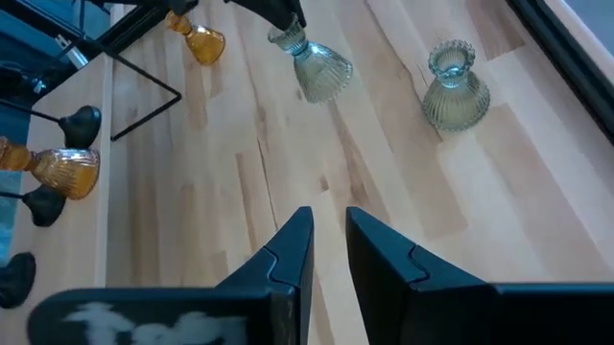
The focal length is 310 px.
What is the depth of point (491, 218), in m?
0.31
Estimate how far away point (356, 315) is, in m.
0.34
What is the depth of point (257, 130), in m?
0.48
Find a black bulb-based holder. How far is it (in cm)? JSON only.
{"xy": [17, 273], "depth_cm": 38.3}
